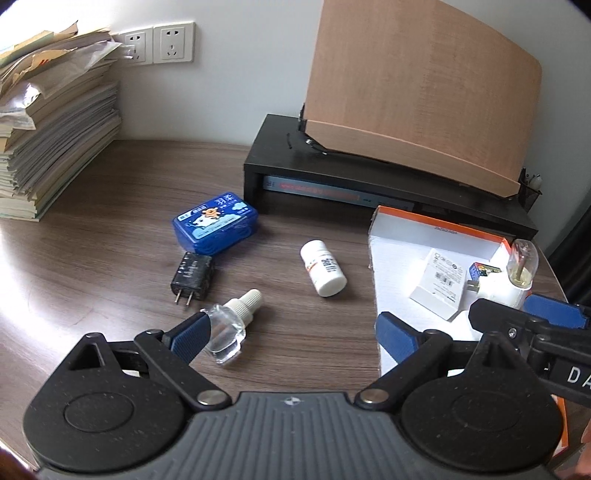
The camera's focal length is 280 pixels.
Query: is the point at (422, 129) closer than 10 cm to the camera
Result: Nope.
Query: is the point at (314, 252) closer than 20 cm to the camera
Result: Nope.
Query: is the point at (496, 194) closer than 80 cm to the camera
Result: Yep.
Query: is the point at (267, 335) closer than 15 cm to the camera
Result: Nope.
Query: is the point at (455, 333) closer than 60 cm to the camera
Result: Yep.
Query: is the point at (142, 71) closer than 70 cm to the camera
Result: Yep.
